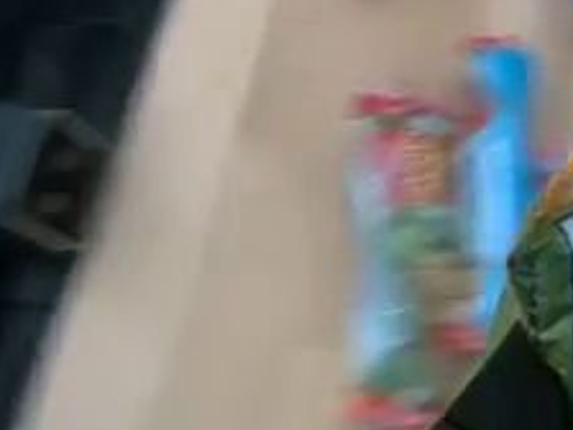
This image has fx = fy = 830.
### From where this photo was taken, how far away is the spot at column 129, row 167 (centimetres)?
Looks like 34.2 cm.

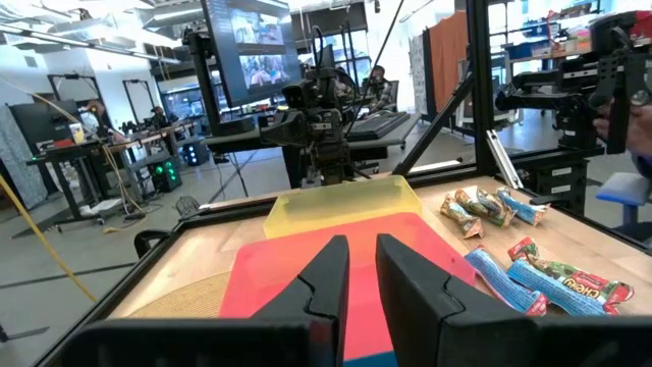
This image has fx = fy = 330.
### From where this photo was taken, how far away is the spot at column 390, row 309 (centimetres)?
Looks like 8.9 cm.

